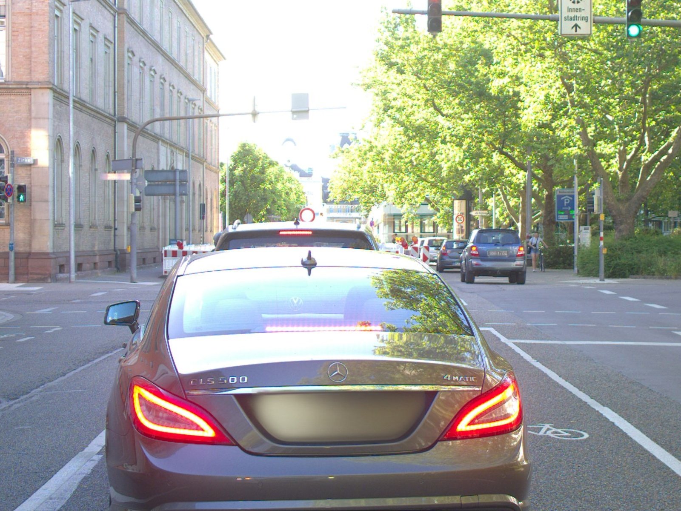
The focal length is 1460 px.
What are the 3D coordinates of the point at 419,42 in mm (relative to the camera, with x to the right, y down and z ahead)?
(3786, -10117, 69846)

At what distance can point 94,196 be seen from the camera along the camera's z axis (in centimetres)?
5012

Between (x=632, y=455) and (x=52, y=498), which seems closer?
(x=52, y=498)

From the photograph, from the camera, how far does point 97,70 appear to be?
165ft

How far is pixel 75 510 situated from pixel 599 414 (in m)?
5.57

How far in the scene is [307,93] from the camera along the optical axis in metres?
48.0

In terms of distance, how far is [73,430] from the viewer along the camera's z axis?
37.5 feet

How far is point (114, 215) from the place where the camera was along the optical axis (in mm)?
53781

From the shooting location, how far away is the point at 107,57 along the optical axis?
173 ft

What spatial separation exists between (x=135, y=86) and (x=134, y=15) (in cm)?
270

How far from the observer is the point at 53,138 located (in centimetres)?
4444

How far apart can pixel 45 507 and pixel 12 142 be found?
3767 cm

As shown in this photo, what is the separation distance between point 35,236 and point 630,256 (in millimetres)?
20645

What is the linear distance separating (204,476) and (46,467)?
4344 mm

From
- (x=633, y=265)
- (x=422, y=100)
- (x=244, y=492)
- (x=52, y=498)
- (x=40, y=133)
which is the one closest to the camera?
(x=244, y=492)

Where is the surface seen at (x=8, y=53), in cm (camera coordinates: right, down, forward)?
(-1015, -614, 4471)

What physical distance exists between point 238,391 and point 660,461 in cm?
508

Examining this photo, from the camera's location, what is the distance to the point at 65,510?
806 centimetres

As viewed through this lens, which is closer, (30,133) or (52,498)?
(52,498)

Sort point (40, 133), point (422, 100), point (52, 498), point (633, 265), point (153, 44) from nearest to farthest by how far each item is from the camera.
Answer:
point (52, 498)
point (40, 133)
point (633, 265)
point (153, 44)
point (422, 100)

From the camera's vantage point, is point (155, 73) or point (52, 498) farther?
point (155, 73)

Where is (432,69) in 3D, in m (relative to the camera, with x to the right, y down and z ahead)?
(4.46, -8.95, 70.56)

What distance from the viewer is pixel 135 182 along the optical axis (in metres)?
56.9
